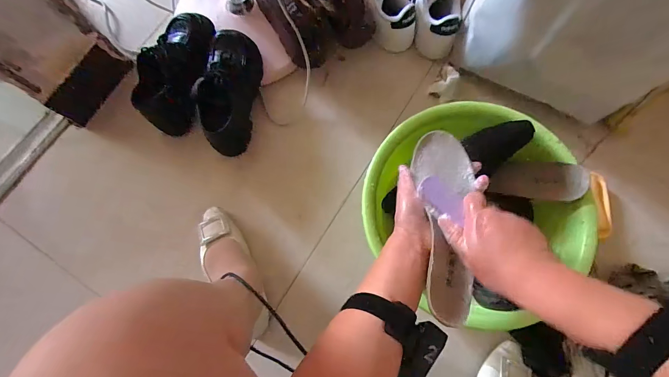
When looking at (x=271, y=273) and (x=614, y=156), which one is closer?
(x=271, y=273)

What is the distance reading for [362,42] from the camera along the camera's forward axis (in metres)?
0.696

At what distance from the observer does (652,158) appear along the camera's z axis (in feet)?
2.236

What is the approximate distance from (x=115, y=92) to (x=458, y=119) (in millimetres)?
736

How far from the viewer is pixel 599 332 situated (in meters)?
0.254

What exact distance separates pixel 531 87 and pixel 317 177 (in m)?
0.450

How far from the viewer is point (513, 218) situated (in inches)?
13.77

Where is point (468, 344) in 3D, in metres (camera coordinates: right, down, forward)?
(0.256, 0.299, 0.619)

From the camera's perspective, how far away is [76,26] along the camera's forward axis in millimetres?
630

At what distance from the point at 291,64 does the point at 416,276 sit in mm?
553

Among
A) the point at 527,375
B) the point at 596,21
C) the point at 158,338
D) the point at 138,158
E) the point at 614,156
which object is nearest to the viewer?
the point at 158,338

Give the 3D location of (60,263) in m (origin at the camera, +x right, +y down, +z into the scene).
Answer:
(-0.683, 0.187, 0.807)

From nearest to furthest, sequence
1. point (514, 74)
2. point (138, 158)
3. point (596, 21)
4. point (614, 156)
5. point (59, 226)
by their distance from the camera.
1. point (596, 21)
2. point (514, 74)
3. point (614, 156)
4. point (59, 226)
5. point (138, 158)

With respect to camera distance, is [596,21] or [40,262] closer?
[596,21]

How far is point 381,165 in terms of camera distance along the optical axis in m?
0.534

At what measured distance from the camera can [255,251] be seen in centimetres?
62.2

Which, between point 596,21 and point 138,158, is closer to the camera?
point 596,21

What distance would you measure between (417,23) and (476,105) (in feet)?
1.017

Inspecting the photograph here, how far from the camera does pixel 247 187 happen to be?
0.680m

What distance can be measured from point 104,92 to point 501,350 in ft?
3.120

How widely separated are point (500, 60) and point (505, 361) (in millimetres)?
538

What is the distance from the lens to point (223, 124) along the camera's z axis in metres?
0.647

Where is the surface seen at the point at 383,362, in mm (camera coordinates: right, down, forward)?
(45, 161, 301)
